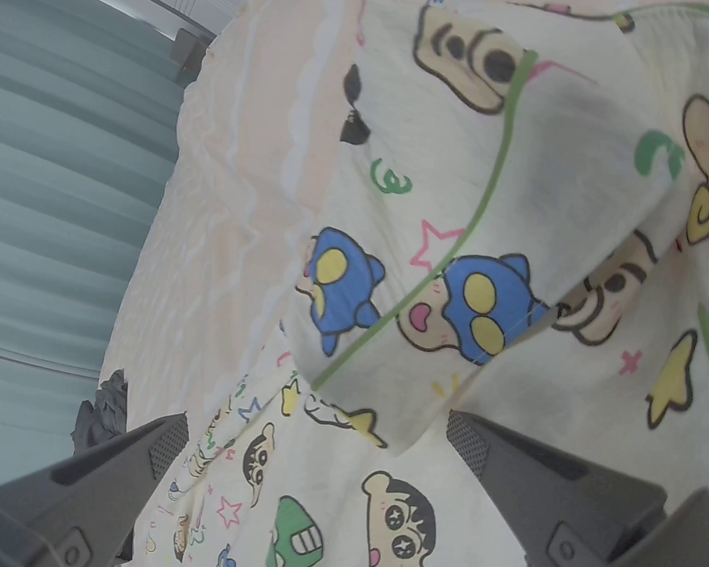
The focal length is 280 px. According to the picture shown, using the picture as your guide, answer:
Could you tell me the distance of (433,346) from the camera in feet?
0.324

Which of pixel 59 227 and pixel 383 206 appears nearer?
pixel 383 206

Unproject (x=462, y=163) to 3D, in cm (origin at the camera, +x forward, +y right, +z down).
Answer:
(8.5, 3.6, -3.9)

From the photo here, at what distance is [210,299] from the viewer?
253mm

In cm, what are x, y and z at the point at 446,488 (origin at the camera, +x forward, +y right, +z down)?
(8.6, 3.6, 7.4)

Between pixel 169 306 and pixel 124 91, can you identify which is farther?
pixel 124 91

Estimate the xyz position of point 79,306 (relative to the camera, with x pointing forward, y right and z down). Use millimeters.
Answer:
(927, -1297, 119)

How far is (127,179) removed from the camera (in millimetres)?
918

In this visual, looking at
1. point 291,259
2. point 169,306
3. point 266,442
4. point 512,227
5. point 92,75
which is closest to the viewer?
point 512,227

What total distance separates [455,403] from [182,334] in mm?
330

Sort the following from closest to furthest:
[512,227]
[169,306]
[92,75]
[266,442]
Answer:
[512,227], [266,442], [169,306], [92,75]

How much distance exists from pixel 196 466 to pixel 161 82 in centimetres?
148.5

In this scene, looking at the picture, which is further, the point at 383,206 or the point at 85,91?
the point at 85,91

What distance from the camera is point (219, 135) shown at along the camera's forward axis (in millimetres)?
208

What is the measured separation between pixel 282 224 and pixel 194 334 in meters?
0.187

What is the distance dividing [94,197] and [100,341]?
73.9 cm

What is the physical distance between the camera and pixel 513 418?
7.9 centimetres

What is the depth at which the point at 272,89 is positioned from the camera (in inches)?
5.63

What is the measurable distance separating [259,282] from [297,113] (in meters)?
0.122

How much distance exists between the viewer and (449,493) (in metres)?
0.085

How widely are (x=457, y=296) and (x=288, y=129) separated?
0.125 metres

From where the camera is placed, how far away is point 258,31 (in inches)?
5.92

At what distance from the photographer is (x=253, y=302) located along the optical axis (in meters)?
0.202
